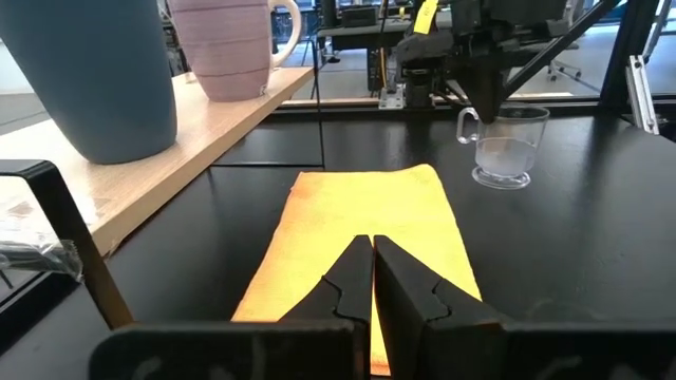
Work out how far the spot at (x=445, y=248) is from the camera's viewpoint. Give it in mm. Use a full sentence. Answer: The spot at (x=445, y=248) lies at roughly 325 millimeters from the camera.
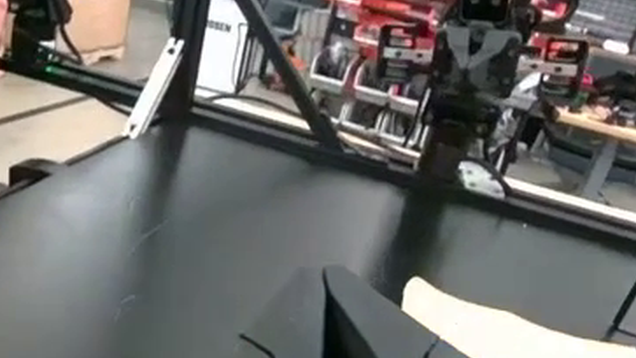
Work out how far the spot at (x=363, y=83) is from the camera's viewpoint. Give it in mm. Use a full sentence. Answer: The spot at (x=363, y=83) lies at roughly 2389 millimeters from the camera.
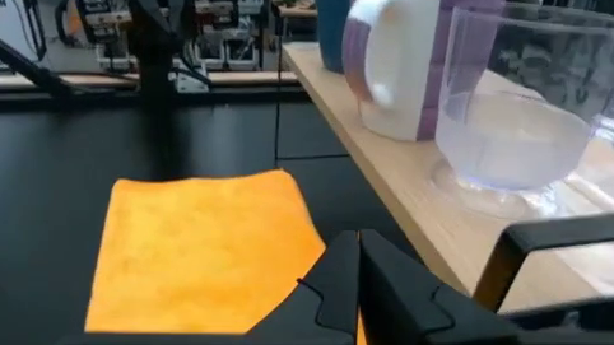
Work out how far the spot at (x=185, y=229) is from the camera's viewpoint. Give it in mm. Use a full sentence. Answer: The spot at (x=185, y=229) lies at roughly 392 millimeters from the camera.
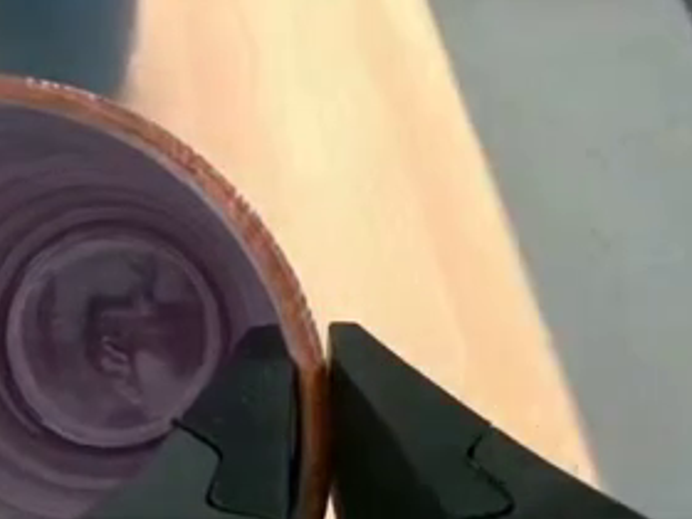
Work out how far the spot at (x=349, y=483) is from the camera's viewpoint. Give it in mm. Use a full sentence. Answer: The spot at (x=349, y=483) lies at roughly 88 millimeters from the camera.
